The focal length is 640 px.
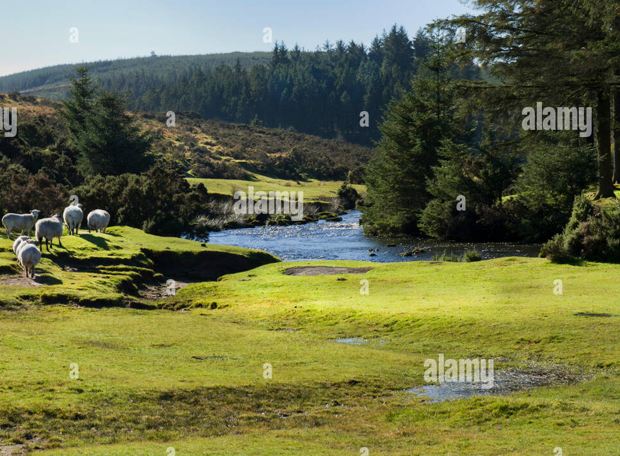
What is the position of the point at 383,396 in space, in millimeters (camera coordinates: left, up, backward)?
(-1898, -4379, -16666)

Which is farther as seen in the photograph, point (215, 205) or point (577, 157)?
point (215, 205)

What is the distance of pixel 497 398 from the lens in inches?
622

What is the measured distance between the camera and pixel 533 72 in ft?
152

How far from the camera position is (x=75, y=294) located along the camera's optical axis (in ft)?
88.2

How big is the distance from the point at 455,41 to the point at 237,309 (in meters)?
30.0

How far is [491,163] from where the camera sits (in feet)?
190

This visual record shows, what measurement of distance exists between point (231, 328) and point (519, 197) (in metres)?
36.6

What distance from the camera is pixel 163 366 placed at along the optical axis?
708 inches

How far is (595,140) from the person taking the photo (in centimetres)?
6642

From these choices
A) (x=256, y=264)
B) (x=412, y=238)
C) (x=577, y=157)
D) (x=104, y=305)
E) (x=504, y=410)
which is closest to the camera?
(x=504, y=410)

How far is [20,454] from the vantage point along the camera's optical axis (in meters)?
11.1

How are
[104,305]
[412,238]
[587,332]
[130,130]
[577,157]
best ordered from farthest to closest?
[130,130] > [412,238] > [577,157] > [104,305] > [587,332]

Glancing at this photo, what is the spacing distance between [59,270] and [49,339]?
511 inches

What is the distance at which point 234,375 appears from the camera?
57.4 ft

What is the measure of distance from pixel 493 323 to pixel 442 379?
5.35 m

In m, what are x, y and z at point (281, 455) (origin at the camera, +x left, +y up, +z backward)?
(0.52, -4.13, -11.58)

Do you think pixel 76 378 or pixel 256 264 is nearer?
pixel 76 378

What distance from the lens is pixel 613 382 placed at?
1696cm

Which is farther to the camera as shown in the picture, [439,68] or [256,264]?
[439,68]

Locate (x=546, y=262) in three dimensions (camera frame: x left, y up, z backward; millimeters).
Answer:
(-12373, -1821, -34401)

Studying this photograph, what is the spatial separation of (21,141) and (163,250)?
43.9m

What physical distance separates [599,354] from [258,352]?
398 inches
